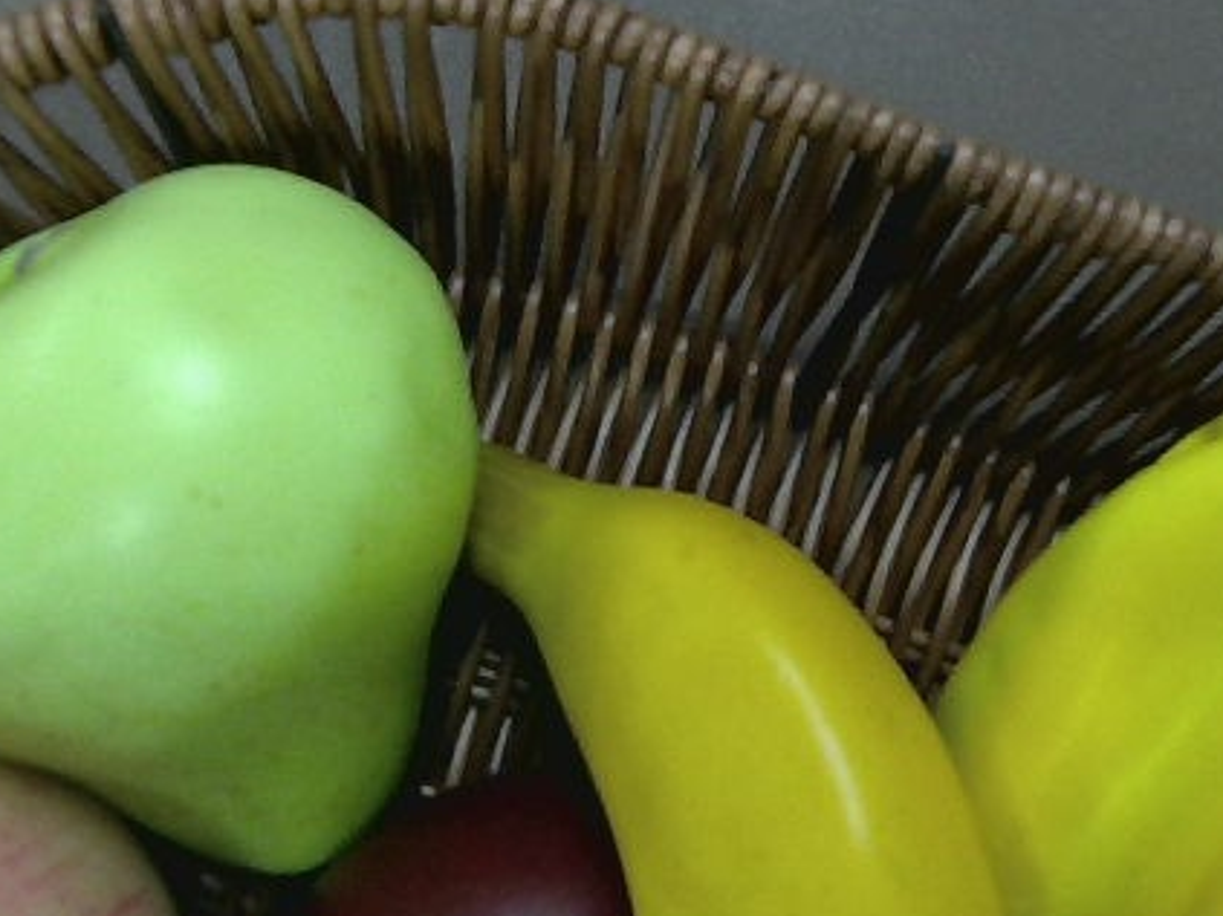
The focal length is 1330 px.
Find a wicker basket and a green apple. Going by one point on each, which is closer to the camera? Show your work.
Wicker basket: pixel (738, 284), depth ≈ 19.0 cm
Green apple: pixel (125, 504), depth ≈ 13.0 cm
Depths: 13.0 < 19.0
Closer to the camera: green apple
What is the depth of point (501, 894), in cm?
15.6
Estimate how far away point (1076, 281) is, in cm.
17.3
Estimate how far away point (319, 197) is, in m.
0.152
